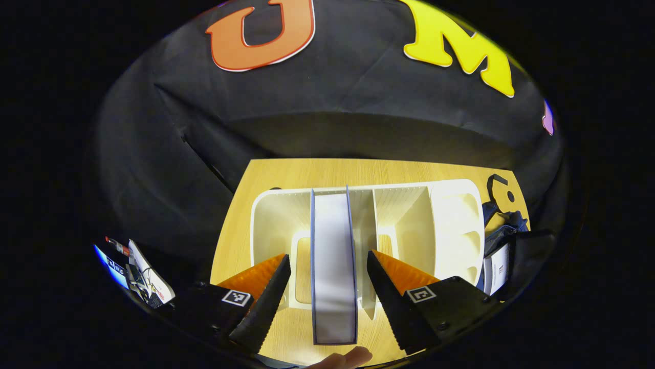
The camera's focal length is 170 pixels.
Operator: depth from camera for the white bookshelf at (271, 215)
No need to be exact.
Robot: 23cm.
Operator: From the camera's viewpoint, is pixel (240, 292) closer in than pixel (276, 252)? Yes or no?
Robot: Yes.
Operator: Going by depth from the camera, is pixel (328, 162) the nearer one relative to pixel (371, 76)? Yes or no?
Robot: No.
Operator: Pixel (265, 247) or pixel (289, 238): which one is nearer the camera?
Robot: Pixel (265, 247).
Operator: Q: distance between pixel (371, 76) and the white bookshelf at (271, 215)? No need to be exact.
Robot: 35cm.
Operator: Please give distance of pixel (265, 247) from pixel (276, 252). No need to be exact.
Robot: 4cm.
